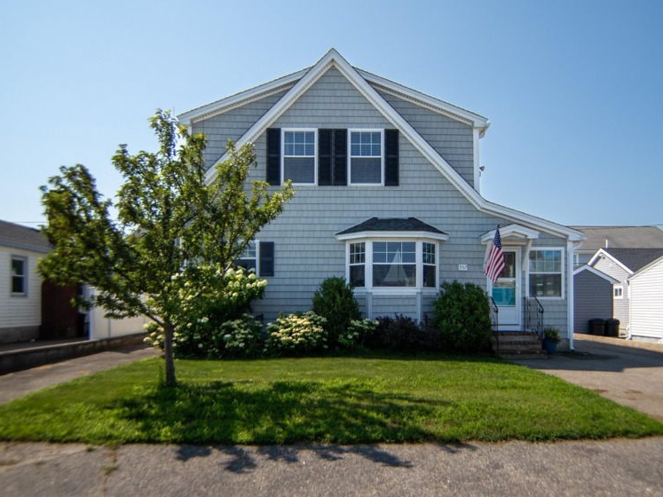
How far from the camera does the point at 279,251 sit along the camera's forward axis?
51.1 feet

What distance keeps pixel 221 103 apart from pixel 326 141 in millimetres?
3220

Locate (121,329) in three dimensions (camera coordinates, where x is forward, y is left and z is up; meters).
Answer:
(17.02, 6.31, -2.44)

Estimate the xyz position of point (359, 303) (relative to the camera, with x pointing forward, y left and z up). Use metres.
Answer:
(15.15, -0.77, -1.47)

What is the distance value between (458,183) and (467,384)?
7.57 meters

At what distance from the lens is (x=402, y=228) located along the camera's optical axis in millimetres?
14921

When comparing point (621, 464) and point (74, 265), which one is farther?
point (74, 265)

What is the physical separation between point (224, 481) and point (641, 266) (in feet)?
99.2

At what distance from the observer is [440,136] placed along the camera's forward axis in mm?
16537

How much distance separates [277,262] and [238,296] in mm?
1824

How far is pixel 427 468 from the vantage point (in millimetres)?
5671

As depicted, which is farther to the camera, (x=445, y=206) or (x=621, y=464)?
(x=445, y=206)

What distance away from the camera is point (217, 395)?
839 cm

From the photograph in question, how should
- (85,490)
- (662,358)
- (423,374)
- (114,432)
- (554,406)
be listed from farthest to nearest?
1. (662,358)
2. (423,374)
3. (554,406)
4. (114,432)
5. (85,490)

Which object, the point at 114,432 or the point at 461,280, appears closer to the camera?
the point at 114,432

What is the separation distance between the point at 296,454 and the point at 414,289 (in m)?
9.29

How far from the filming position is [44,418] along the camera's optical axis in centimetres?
717

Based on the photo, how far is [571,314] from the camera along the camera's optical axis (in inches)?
605

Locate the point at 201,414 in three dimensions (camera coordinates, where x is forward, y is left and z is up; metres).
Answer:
(7.34, 1.68, -2.16)

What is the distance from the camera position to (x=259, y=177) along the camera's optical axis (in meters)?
15.7

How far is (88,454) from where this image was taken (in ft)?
19.9

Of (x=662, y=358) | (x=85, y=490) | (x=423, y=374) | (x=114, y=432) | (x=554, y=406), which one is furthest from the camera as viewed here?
(x=662, y=358)

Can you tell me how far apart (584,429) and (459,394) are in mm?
2104
